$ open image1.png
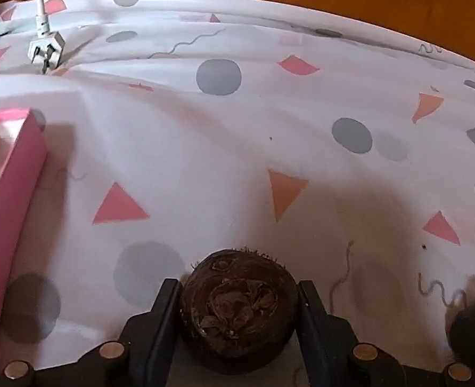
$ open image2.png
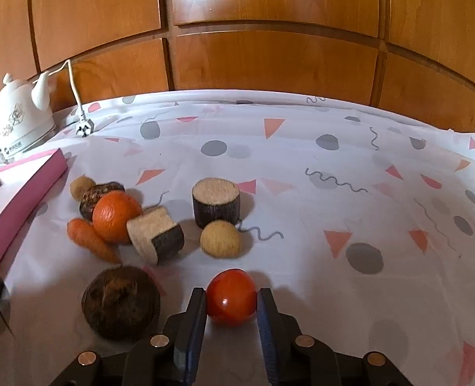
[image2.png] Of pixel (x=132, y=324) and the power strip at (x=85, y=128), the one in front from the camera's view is pixel (x=132, y=324).
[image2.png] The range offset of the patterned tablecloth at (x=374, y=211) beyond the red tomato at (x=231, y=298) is 0.09 metres.
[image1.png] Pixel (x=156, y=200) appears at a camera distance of 0.15 metres.
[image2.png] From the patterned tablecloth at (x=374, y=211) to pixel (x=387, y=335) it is 0.12 metres.
